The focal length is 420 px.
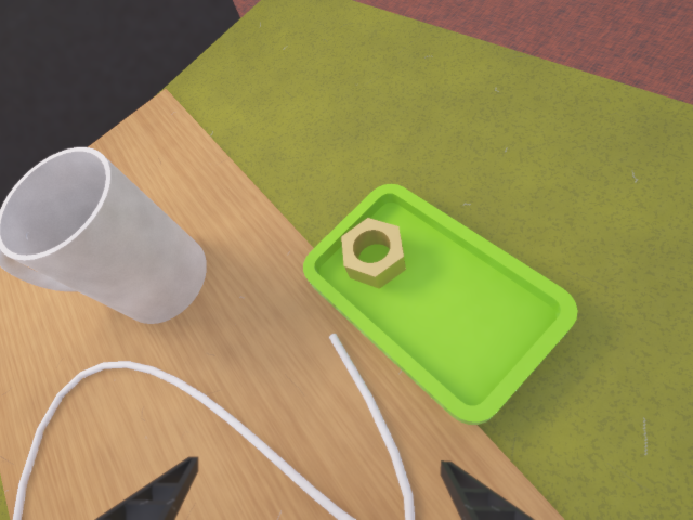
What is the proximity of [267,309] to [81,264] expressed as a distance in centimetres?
12.2

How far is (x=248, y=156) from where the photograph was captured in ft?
1.220

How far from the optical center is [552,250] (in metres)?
0.278

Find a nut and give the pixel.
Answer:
(374, 237)

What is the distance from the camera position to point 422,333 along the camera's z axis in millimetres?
265

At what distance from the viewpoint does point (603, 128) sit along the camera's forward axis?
0.310m

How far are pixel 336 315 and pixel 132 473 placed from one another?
16.9 centimetres

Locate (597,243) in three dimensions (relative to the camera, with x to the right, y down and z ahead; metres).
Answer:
(0.155, -0.010, 0.274)

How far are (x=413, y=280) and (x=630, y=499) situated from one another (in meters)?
0.154

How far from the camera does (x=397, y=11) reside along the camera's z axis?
5.409ft

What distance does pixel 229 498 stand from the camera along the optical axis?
246mm

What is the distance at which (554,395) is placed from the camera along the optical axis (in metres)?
0.241

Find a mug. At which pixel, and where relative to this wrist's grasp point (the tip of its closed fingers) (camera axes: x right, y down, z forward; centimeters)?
[107,248], offset (-12.9, -7.8, 8.8)

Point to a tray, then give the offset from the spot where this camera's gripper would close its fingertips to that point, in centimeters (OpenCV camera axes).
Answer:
[445, 304], offset (7.2, -4.3, 12.6)

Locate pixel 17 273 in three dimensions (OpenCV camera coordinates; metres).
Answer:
(-0.227, 0.009, 0.271)

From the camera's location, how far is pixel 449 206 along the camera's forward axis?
307 mm

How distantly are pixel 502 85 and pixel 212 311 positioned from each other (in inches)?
11.39
